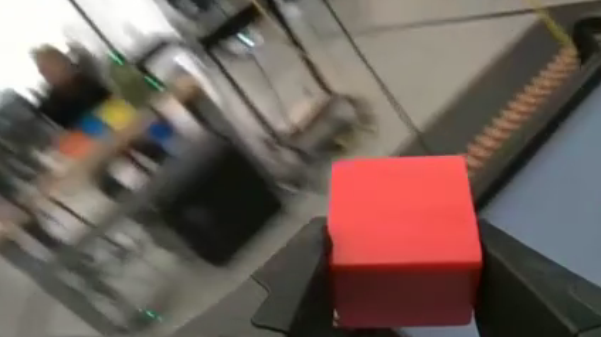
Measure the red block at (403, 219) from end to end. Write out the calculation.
Physical size ~ 3.8 cm
Edge pixels: (401, 157), (409, 327)
Size in pixels = sqrt((409 - 401)**2 + (327 - 157)**2) = 170 px
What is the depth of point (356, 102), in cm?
280.8
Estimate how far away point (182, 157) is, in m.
2.226
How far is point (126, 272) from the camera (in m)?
2.703
